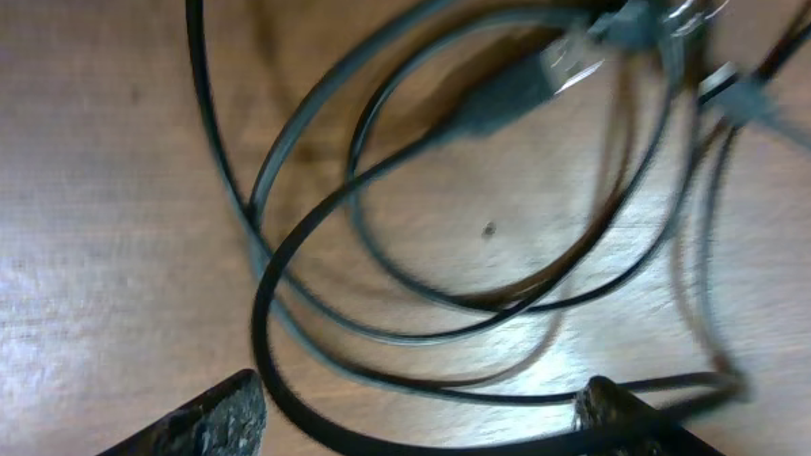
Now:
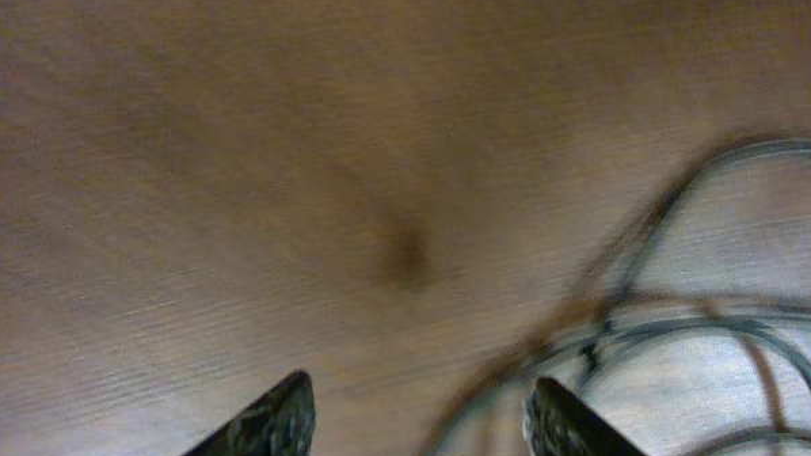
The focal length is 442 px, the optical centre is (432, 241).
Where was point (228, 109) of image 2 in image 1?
out of view
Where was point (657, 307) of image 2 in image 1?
out of view
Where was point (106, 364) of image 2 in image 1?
out of view
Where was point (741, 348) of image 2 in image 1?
out of view
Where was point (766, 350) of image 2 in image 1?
out of view
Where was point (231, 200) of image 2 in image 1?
out of view
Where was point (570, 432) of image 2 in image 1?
on the gripper
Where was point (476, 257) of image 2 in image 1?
out of view
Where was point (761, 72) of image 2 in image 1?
out of view
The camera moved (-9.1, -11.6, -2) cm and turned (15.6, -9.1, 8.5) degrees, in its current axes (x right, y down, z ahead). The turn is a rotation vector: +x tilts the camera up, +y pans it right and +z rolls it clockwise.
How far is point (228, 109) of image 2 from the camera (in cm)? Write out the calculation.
In image 1: out of view, so can't triangulate
Depth by eye ≈ 11.4 cm
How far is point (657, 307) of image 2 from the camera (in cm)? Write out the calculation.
In image 1: out of view, so can't triangulate
Depth by eye ≈ 13.2 cm
